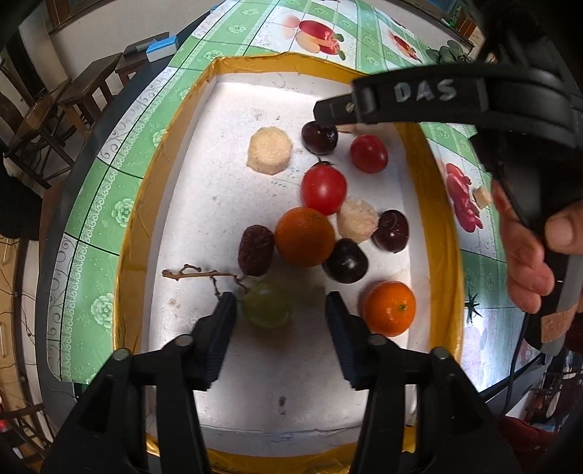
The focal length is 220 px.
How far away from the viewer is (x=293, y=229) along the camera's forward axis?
0.118 m

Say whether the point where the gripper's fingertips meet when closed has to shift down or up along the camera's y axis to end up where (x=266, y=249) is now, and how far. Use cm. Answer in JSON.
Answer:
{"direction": "up", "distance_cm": 2.9}

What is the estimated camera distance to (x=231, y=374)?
0.116m

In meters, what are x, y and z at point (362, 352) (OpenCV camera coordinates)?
(0.031, 0.042, 0.073)

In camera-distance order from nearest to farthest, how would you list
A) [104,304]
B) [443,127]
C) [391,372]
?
1. [391,372]
2. [104,304]
3. [443,127]

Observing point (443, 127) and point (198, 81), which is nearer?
point (198, 81)

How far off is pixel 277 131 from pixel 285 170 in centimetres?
2.9

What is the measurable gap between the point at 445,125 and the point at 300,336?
1.084ft

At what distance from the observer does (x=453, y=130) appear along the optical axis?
0.227 metres

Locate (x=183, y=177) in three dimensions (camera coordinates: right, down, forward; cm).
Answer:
(-6.8, -4.3, 14.4)

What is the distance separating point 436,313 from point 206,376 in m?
0.140

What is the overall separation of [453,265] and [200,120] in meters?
0.217

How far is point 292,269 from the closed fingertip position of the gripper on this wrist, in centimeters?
1.9

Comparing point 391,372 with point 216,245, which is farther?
point 216,245

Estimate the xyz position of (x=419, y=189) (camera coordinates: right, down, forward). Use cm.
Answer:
(11.1, -3.9, 15.0)

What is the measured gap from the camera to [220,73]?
0.537 ft

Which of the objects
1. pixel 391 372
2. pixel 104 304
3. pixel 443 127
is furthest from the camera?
pixel 443 127

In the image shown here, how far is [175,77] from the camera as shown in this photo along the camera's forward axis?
16.3cm

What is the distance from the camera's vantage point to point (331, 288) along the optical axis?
0.459ft

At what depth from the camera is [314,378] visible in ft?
0.398

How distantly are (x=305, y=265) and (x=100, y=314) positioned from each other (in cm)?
13.6

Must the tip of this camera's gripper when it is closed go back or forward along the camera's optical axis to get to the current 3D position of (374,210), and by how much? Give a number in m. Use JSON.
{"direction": "forward", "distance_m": 0.019}

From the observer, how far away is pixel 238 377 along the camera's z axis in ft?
0.379

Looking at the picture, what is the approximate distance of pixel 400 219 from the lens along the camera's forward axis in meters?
0.139

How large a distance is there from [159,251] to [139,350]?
6.4 cm

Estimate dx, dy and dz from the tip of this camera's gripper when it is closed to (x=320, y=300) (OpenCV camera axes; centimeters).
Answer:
(2.6, 0.4, 0.6)

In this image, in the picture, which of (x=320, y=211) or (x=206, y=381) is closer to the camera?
(x=206, y=381)
